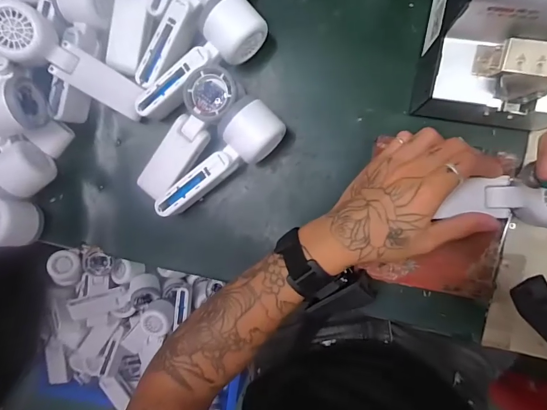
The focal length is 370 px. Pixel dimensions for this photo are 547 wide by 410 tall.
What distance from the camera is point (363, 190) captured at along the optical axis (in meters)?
0.337

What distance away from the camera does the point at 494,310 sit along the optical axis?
15.53 inches

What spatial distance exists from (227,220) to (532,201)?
0.304 meters

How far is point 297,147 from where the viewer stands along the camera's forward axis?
1.376 feet

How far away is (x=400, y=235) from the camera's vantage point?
314 mm

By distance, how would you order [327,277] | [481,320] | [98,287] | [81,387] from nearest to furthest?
[327,277], [481,320], [98,287], [81,387]

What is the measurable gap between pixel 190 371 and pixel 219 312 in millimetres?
63

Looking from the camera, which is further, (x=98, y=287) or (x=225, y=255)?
(x=98, y=287)

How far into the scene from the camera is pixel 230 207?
0.438 metres

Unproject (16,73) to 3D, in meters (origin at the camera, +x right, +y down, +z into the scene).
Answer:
(-0.294, -0.151, 0.414)

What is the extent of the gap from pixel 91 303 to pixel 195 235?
385 mm

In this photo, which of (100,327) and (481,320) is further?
(100,327)

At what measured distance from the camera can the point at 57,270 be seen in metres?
0.690

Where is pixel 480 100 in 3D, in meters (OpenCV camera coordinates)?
(0.178, -0.090, 0.321)

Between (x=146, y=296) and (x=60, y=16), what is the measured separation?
48.4cm

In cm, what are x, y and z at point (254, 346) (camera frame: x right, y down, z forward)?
(-2.0, 14.1, 36.5)

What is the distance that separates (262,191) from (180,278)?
399 mm

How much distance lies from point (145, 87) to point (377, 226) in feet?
0.942

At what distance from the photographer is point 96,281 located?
705 millimetres

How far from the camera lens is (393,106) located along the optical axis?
40.4 centimetres

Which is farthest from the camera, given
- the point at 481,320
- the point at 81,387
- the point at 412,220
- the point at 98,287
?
the point at 81,387

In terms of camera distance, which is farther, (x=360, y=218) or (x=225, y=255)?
(x=225, y=255)

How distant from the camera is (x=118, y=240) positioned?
0.441 meters
